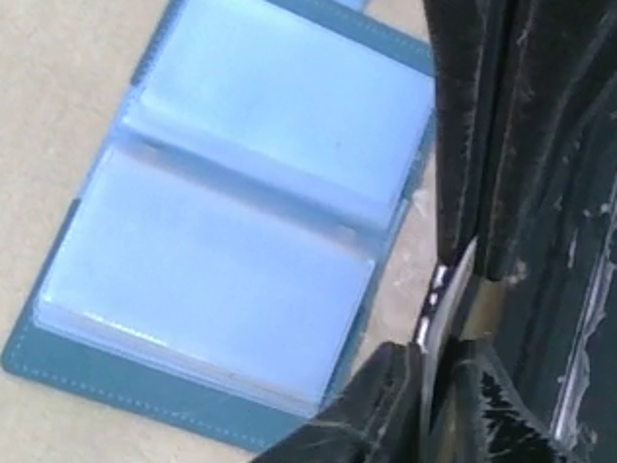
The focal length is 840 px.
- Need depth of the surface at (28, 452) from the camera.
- Its depth is about 0.284 m.
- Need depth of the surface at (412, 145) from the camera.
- Its depth is about 0.309 m.
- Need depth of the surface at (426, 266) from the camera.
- Its depth is about 0.310 m.
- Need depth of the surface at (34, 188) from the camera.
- Its depth is about 0.296 m.
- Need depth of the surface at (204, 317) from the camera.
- Its depth is about 0.290 m.
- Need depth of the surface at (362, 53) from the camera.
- Its depth is about 0.311 m.
